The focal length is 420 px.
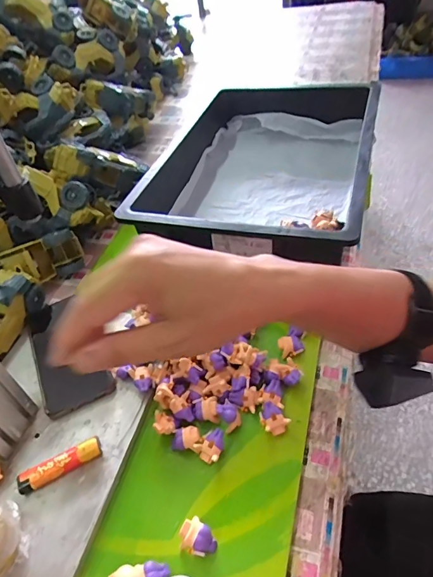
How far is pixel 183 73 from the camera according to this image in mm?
1019

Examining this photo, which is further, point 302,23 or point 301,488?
point 302,23

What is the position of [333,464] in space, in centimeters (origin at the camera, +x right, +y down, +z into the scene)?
(11.2, 16.9, 39.9)

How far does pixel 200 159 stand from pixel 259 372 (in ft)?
1.434

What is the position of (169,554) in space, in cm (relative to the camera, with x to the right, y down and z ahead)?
(-4.0, 22.6, 35.5)

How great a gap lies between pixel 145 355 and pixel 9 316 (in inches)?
13.68

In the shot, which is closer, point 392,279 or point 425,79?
point 392,279

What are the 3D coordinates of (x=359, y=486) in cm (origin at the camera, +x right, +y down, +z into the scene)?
(34.5, 47.9, 100.8)

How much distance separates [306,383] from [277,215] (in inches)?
11.34

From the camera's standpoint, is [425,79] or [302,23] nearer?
[302,23]

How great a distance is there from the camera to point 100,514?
377 mm

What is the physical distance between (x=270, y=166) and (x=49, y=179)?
0.379 metres

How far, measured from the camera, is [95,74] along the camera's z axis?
78.7cm

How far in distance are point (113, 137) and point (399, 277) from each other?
584mm

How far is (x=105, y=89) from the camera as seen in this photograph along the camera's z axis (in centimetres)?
76.7

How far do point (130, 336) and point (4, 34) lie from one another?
691 millimetres

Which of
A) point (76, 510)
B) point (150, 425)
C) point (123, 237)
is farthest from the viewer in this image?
point (123, 237)

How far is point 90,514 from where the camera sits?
373 mm

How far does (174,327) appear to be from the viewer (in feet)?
0.785

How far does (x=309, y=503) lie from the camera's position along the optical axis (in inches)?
14.63

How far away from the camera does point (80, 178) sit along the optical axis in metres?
0.644

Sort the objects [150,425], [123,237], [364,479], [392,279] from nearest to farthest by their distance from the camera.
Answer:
[392,279], [150,425], [123,237], [364,479]

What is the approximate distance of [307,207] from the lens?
25.42 inches
